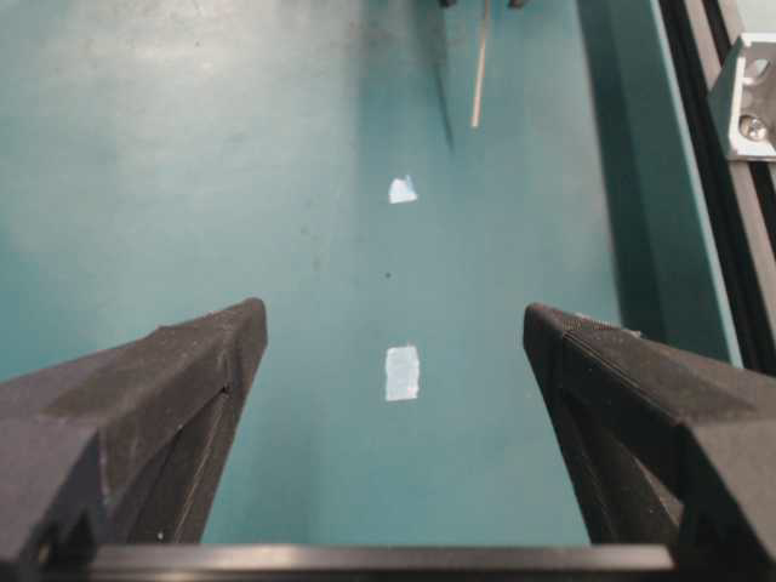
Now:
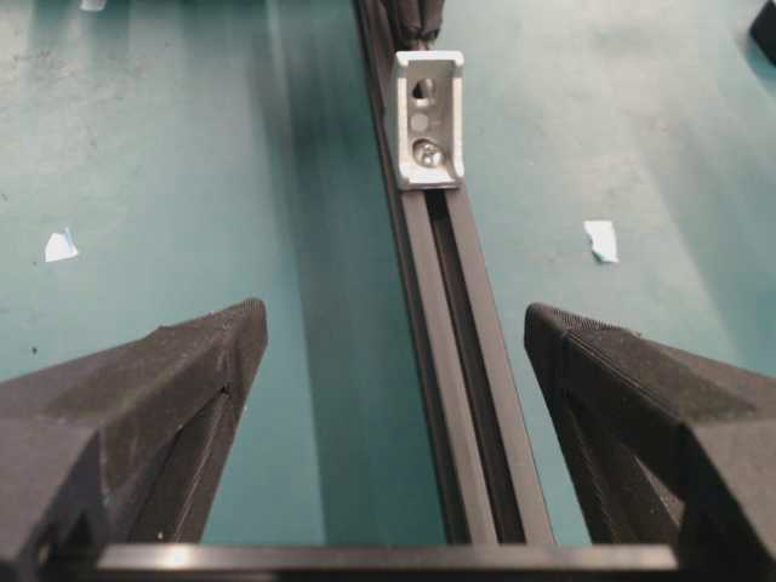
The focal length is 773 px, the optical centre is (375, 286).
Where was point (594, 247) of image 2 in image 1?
out of view
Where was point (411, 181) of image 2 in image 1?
[739, 152]
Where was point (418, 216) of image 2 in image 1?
[745, 185]
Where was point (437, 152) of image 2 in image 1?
[762, 127]
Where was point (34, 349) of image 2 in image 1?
[386, 278]
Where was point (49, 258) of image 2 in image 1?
[391, 203]
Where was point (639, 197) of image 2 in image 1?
out of view
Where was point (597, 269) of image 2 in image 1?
out of view
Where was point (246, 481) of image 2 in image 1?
hidden
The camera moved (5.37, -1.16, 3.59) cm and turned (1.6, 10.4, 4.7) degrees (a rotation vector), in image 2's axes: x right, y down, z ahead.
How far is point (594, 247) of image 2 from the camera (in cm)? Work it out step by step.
Same point in image 1: out of view, so can't triangulate
Estimated depth ≈ 26.6 cm
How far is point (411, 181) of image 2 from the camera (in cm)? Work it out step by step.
Same point in image 1: (739, 152)
Lens distortion: small
Without the rotation = (739, 152) rotated by (-1.6, -10.4, -4.7) degrees = (568, 160)
Disparity in x = 568 − 411 = 157 px
Pixels from centre = 568 − 375 = 193 px
Depth = (focal length × move right − pixels from centre × move ahead) / disparity = (773 × 5.37 − 193 × 3.59) / 157 = (4151.01 − 692.87) / 157 = 3458.14 / 157 = 22.0 cm
